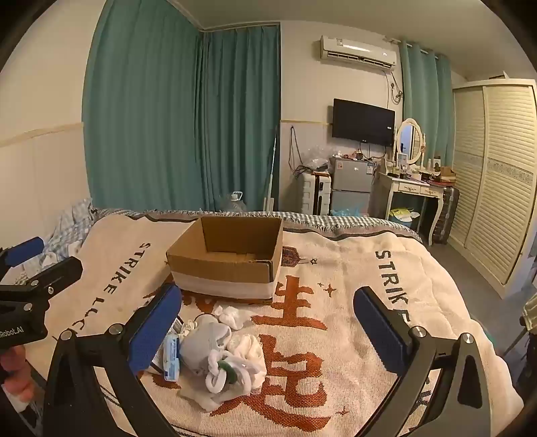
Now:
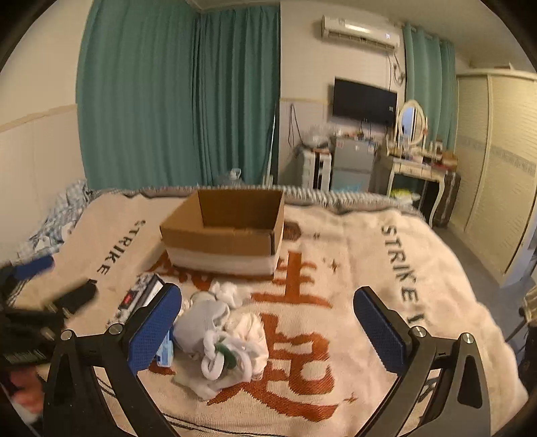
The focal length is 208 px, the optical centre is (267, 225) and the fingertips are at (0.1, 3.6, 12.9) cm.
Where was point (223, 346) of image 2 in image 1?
[226, 363]
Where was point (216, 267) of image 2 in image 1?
[218, 292]
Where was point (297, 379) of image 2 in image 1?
[293, 393]
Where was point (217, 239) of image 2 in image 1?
[219, 265]
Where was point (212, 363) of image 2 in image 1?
[216, 379]
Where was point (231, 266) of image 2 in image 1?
[233, 291]
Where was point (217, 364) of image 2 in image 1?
[220, 379]
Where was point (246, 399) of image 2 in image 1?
[246, 411]
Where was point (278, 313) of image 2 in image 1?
[276, 335]
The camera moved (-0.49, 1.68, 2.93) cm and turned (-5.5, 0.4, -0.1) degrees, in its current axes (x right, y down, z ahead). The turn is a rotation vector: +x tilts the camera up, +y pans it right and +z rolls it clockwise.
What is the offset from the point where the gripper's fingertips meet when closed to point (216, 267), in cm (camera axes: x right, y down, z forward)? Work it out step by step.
Match in image 1: (218, 292)
Lens distortion: small
Corrected for the turn = (218, 292) rotated by (5.5, -0.4, 0.1) degrees = (218, 271)
Parallax in y = 271 - 267 = 4 px, too small to triangulate
Estimated depth ~ 37.1 cm
Right of the camera ~ -9.5 cm
Down from the camera ~ 7.8 cm
Offset = (right, down, depth) - fingertips = (-9.5, 7.8, 37.1) - (0.1, 3.6, 12.9) = (-9.6, 4.2, 24.2) cm
Between the fingers? no
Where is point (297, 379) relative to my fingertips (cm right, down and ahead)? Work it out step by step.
Match in image 1: (293, 393)
Lens distortion: too large to triangulate
Estimated depth ~ 20.6 cm
Right of the camera ~ 3.8 cm
Down from the camera ~ 19.3 cm
Offset = (right, down, depth) - fingertips = (3.8, 19.3, 20.6) - (0.1, 3.6, 12.9) = (3.7, 15.7, 7.7) cm
Between the fingers? no
